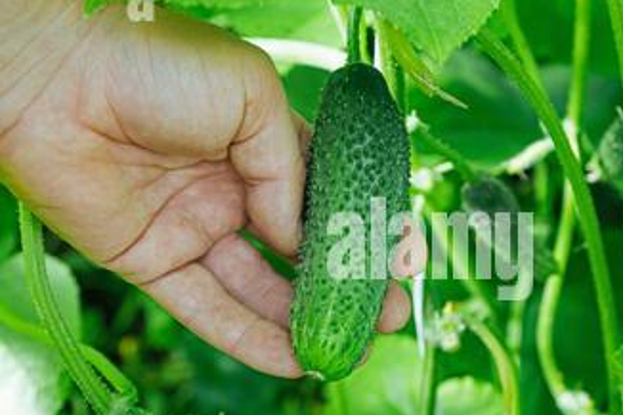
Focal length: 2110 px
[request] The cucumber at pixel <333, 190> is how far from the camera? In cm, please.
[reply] 76.2 cm
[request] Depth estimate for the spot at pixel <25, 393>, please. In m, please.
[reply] 0.953 m
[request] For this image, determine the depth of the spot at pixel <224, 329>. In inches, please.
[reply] 33.2 in
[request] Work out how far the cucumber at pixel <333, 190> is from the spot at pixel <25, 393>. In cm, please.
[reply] 25.6 cm
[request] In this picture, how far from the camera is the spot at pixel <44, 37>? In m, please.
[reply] 0.771 m
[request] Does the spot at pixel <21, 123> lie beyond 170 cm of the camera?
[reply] no
